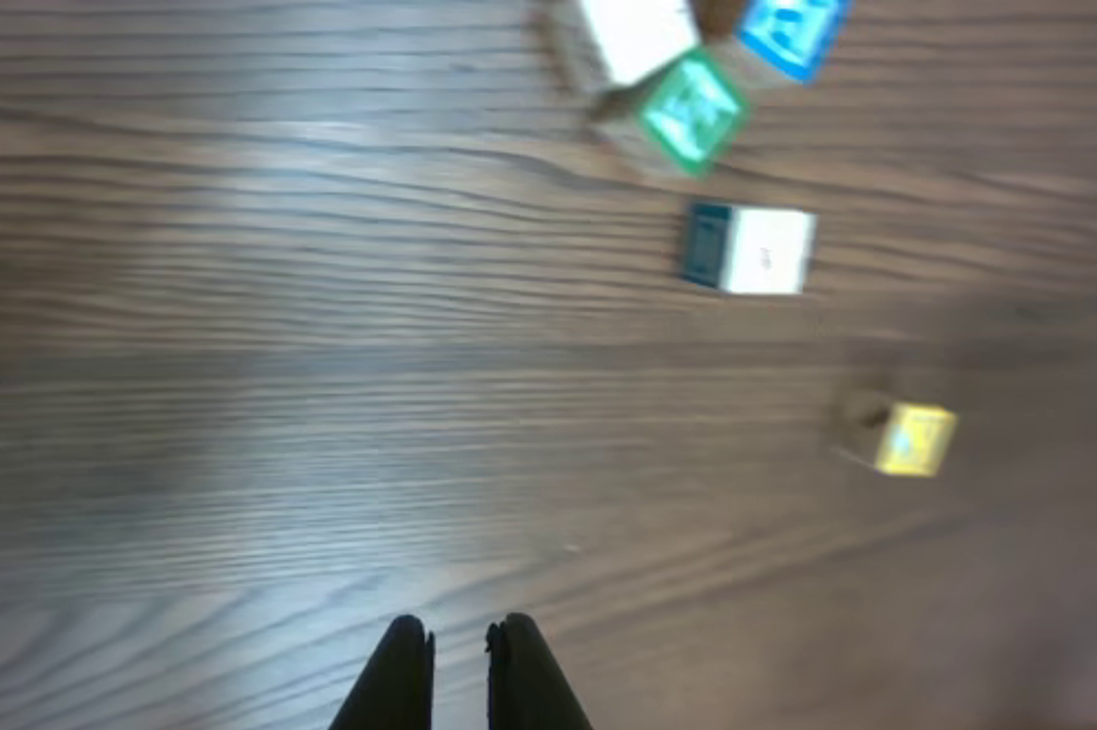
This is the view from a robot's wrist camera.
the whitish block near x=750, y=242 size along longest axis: 4.2 cm
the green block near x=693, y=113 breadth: 3.1 cm
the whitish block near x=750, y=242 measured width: 3.0 cm
